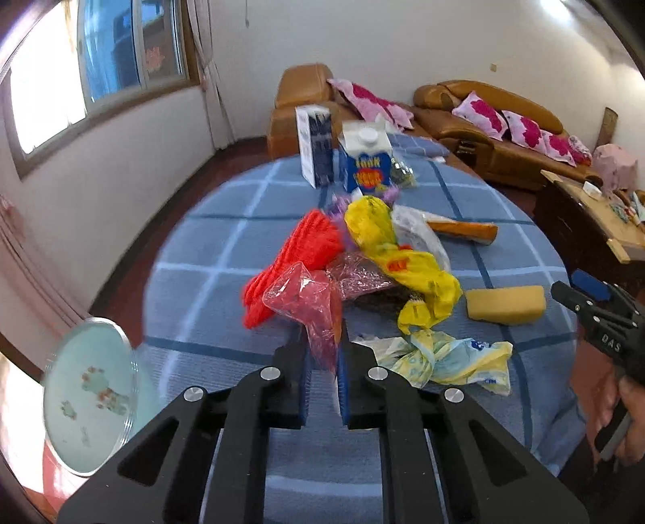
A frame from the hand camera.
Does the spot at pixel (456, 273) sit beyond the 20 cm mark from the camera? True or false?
True
